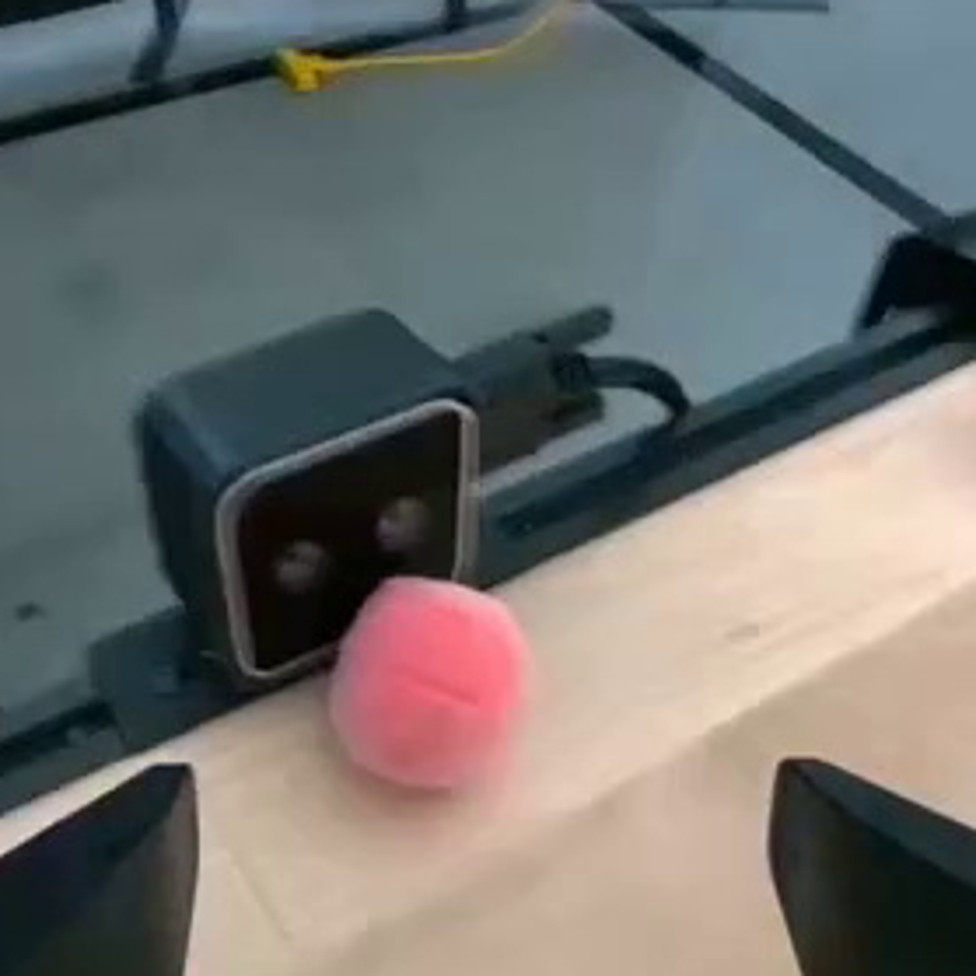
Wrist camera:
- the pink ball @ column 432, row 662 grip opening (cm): 2.8
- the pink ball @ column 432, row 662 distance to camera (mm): 169
